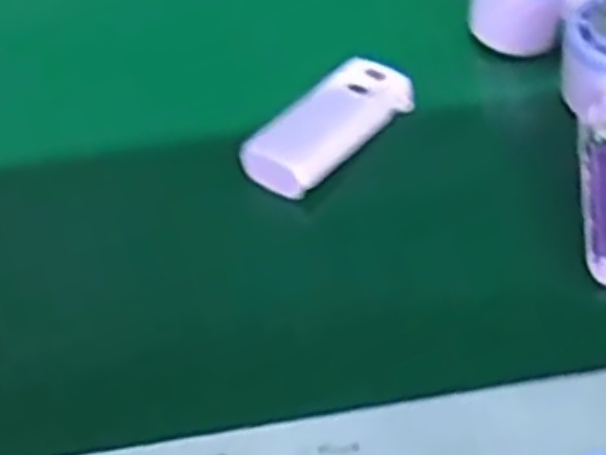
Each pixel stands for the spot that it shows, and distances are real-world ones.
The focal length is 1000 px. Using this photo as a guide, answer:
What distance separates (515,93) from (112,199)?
0.829 ft

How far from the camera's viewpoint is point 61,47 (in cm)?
65.9

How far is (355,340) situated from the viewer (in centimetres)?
61.6

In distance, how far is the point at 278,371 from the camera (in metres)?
0.633

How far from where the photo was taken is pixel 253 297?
2.064ft

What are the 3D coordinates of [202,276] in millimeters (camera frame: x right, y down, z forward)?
(-61, 30, 634)

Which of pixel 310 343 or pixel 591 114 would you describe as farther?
pixel 310 343

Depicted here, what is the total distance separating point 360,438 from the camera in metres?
0.425

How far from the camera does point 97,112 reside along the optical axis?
66.0cm

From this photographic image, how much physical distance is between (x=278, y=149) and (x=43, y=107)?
0.207 meters

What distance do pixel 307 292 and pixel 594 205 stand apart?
0.207m

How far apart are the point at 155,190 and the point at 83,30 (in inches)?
4.63

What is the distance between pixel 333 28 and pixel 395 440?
0.303 metres

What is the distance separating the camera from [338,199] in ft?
2.038

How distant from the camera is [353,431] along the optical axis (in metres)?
0.429

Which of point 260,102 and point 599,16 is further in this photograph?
point 260,102

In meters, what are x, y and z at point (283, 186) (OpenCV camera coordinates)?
(-0.010, -0.021, 0.522)

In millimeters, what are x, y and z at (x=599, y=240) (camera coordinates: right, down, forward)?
(141, 6, 464)

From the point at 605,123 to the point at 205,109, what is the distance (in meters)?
0.269

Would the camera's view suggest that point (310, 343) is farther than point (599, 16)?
Yes

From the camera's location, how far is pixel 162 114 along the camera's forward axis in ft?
2.163
